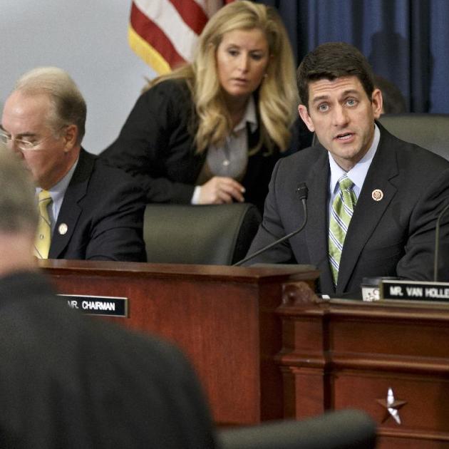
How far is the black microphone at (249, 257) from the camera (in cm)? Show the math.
Edges: (305, 184), (238, 266)
Physical size across the view ≈ 27.9 cm
Apparent size = sqrt((305 - 238)^2 + (266 - 184)^2) = 106 px
Focal length ≈ 2170 px
Distance from the camera = focal length * physical size / apparent size = 2170 * 27.9 / 106 = 571.2 cm
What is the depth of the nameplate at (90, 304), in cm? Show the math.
Edges: (60, 295), (128, 300)
Physical size across the view ≈ 14.4 cm
Apparent size = sqrt((128 - 60)^2 + (300 - 295)^2) = 68 px
Distance from the camera = focal length * physical size / apparent size = 2170 * 14.4 / 68 = 459.5 cm
